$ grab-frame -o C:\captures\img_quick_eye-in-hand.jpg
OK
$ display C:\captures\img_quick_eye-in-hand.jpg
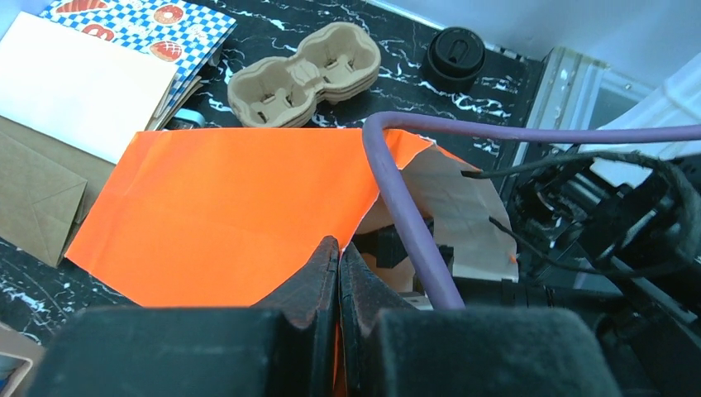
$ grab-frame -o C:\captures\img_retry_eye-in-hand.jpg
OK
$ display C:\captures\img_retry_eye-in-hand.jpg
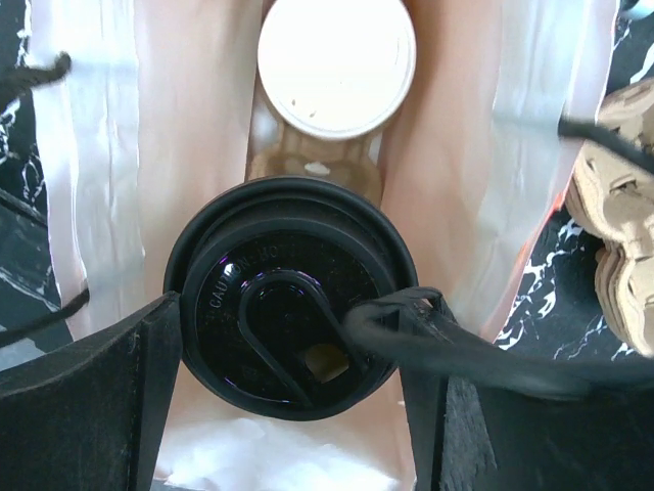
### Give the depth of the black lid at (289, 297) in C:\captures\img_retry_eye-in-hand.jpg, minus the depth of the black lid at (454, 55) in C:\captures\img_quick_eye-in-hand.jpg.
-38.3 cm.

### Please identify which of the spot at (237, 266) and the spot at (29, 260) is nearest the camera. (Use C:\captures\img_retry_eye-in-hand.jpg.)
The spot at (237, 266).

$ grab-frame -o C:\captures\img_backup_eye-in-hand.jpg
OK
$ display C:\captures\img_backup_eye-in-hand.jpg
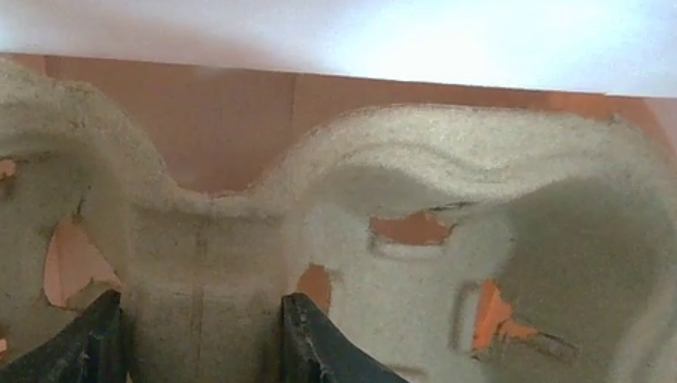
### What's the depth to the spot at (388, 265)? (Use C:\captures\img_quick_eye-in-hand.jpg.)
20.2 cm.

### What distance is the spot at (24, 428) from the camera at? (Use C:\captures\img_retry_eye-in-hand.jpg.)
6.2 cm.

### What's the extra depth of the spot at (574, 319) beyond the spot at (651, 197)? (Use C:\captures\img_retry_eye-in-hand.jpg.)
7.9 cm.

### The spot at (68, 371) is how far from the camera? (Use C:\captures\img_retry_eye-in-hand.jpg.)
7.8 cm.

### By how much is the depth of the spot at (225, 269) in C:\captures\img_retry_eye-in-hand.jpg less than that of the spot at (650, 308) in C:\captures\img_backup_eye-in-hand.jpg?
2.3 cm.

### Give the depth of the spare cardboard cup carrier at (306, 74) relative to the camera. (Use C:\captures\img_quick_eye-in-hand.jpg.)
48.1 cm.

